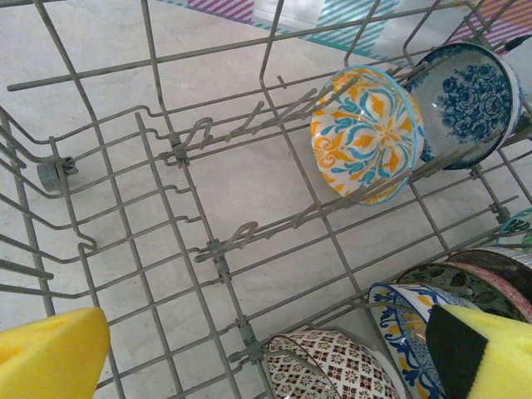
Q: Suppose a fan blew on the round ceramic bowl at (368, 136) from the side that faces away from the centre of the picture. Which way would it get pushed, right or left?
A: Left
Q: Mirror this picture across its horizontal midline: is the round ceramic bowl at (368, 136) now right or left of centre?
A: Right
